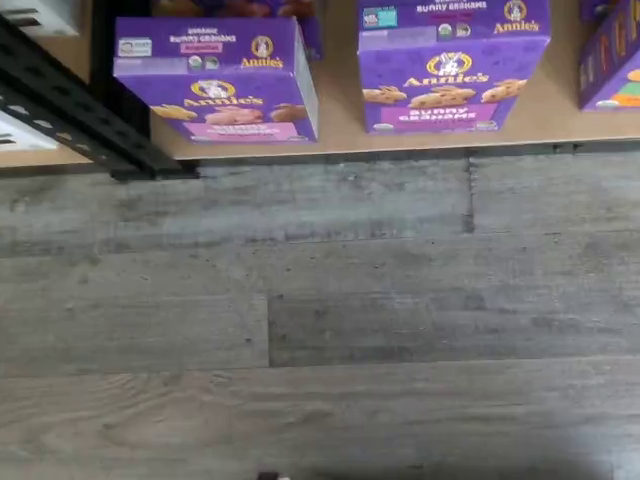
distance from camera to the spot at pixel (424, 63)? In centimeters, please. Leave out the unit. 46.5
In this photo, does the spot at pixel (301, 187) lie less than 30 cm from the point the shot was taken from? Nope.
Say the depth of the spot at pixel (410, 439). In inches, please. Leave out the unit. 26.1
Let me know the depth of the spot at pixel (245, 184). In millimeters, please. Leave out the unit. 722
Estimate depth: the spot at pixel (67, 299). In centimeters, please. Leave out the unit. 72.2
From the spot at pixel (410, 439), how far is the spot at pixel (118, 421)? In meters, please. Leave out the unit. 0.333
